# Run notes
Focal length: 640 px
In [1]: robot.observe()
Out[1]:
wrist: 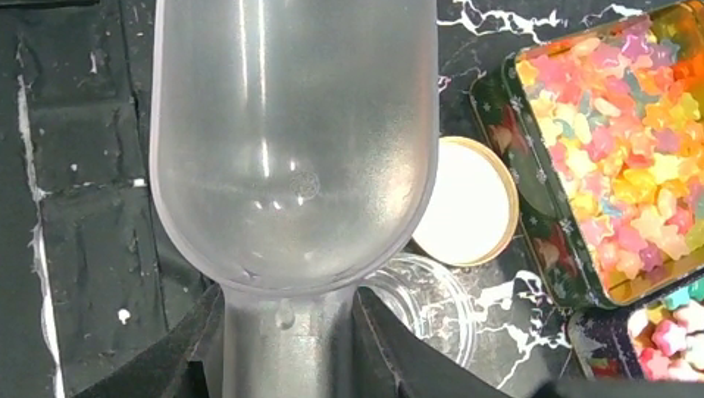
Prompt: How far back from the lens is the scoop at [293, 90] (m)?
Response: 0.155 m.

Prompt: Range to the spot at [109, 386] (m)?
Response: 0.083 m.

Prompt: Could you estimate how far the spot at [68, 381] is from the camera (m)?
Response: 0.335 m.

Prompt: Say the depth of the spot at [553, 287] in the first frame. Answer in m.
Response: 0.436 m.

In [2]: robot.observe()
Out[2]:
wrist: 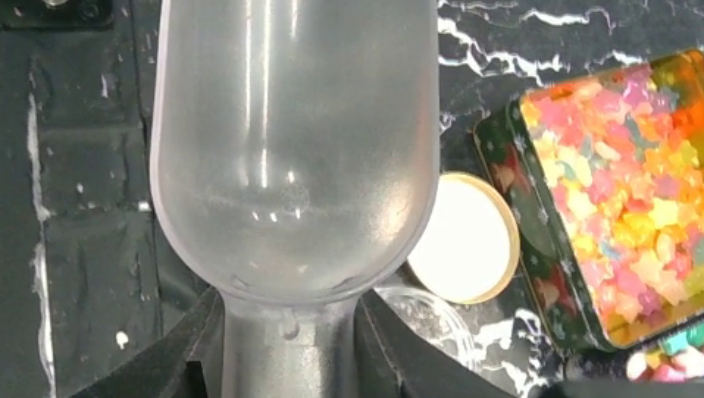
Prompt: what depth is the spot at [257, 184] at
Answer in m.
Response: 0.131 m.

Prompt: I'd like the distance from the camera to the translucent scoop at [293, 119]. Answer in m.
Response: 0.137 m.

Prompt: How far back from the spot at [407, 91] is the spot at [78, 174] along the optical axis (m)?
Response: 0.227 m.

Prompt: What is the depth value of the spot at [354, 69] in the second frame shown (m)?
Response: 0.138 m.

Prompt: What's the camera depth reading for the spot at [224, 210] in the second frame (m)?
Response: 0.125 m.

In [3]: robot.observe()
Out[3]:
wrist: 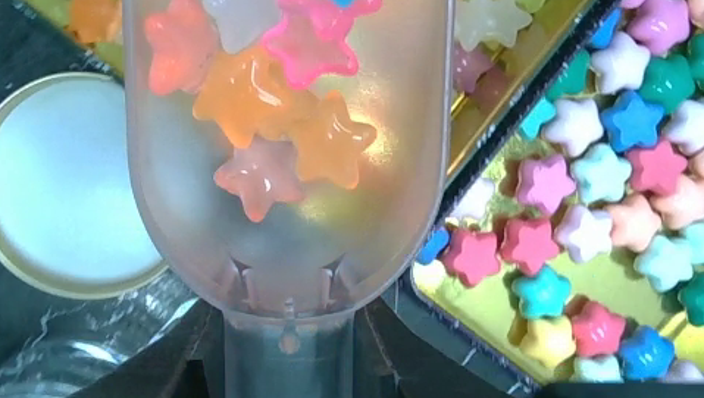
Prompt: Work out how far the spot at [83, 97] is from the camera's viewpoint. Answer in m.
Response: 0.233 m.

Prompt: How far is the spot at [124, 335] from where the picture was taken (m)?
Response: 0.253 m.

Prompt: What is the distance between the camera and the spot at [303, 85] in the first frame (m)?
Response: 0.155 m.

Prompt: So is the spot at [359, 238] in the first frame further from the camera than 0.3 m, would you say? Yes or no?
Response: No.

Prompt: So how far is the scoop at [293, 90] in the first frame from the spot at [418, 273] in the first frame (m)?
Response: 0.276 m.

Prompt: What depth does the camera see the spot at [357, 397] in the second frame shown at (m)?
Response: 0.102 m.

